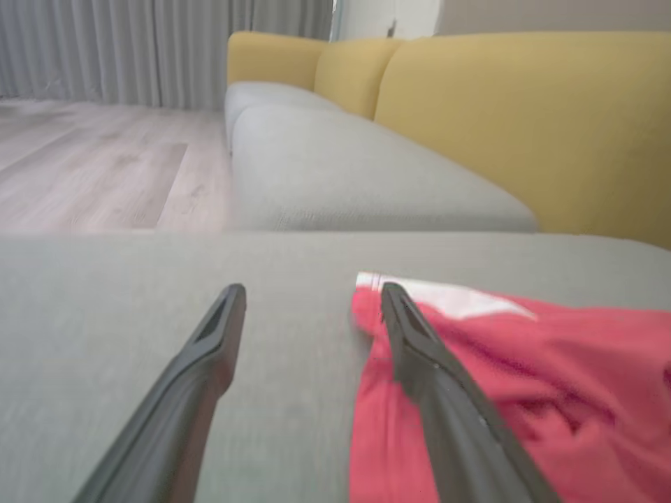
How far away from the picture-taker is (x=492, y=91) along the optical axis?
0.884m

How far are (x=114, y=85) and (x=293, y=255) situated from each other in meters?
3.509

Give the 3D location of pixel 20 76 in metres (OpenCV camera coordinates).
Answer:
(-2.626, -1.477, 2.622)

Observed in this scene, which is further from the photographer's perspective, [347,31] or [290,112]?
[347,31]

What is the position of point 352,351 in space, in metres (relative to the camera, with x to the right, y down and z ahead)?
(0.011, 0.065, 0.218)

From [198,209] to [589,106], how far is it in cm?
115.7

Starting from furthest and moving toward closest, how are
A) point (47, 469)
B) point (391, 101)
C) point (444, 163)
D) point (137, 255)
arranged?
point (391, 101) → point (444, 163) → point (137, 255) → point (47, 469)

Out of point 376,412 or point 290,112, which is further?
point 290,112

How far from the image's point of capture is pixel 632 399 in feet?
0.505

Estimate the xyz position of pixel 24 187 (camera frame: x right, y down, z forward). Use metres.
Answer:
(-1.199, -0.251, 1.216)

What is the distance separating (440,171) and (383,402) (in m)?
0.697

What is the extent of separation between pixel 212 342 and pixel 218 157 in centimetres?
197.7

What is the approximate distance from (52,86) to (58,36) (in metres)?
0.400

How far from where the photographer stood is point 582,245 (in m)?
0.478

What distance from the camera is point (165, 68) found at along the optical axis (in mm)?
2947

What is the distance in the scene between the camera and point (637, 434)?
14.7 centimetres

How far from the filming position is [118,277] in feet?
0.835

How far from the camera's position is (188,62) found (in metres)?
2.986

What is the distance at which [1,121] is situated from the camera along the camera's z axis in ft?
6.539

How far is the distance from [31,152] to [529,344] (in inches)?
85.90

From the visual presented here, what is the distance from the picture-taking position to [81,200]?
3.896 ft

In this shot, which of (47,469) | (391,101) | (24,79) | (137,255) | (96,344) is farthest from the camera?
(24,79)
